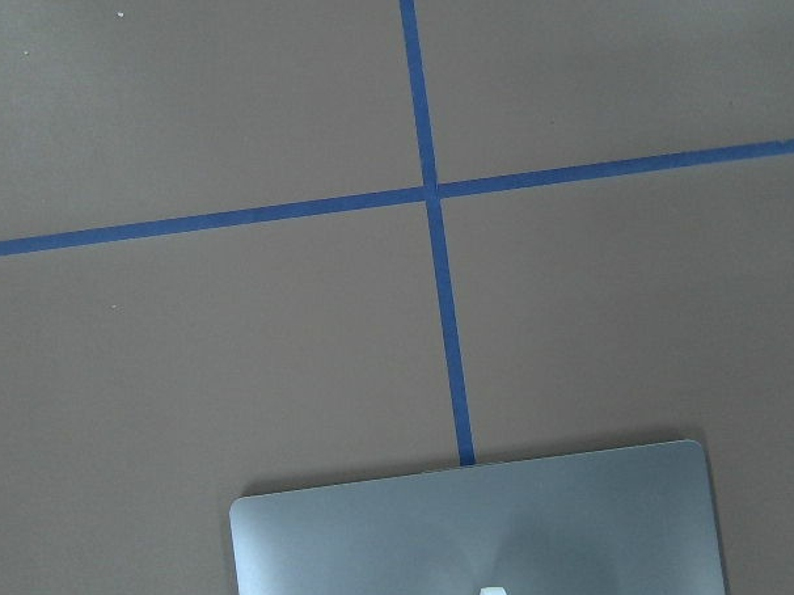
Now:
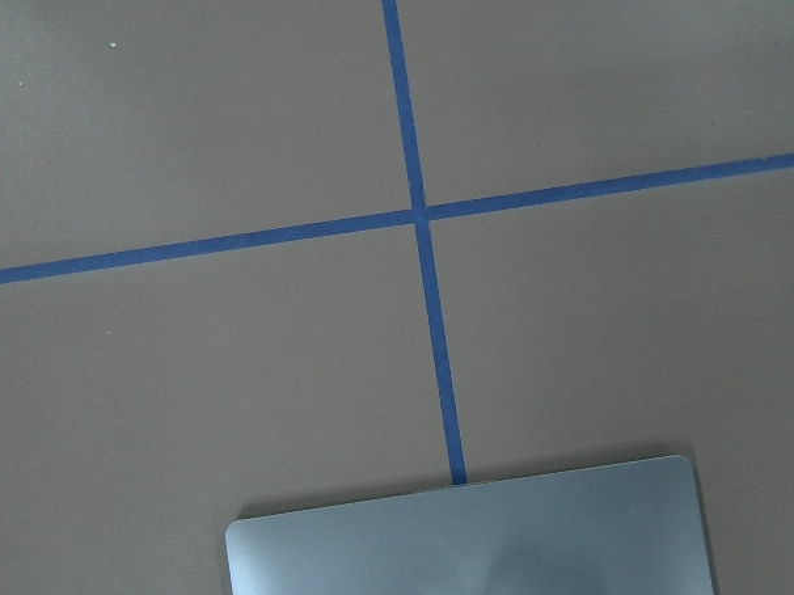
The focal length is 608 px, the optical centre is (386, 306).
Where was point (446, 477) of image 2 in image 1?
[454, 458]
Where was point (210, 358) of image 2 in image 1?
[216, 334]
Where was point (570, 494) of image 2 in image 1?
[579, 477]
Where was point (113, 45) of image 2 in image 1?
[121, 14]
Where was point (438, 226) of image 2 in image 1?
[449, 204]
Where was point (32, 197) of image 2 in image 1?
[36, 168]
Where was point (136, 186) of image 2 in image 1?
[143, 159]
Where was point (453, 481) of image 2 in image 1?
[461, 462]
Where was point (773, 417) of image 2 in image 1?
[785, 402]
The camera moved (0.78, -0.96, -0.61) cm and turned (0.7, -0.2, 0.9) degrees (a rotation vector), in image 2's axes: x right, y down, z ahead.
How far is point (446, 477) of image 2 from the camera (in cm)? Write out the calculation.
Match in image 1: (454, 458)
Lens distortion: small
Corrected for the turn = (454, 458) rotated by (-0.7, 0.2, -0.9) degrees = (459, 465)
Parallax in x = 459 - 446 = 13 px
Pixels from centre = 459 - 386 = 73 px
Depth = (focal length · move right - pixels from centre · move ahead) / parallax = (608 · 0.78 - 73 · (-0.61)) / 13 = (474.24 - (-44.53)) / 13 = 518.77 / 13 = 39.9 cm
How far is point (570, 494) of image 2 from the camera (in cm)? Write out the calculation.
Match in image 1: (579, 477)
Lens distortion: small
Corrected for the turn = (579, 477) rotated by (-0.7, 0.2, -0.9) degrees = (585, 482)
Parallax in x = 585 - 570 = 15 px
Pixels from centre = 585 - 386 = 199 px
Depth = (focal length · move right - pixels from centre · move ahead) / parallax = (608 · 0.78 - 199 · (-0.61)) / 15 = (474.24 - (-121.39)) / 15 = 595.63 / 15 = 39.7 cm
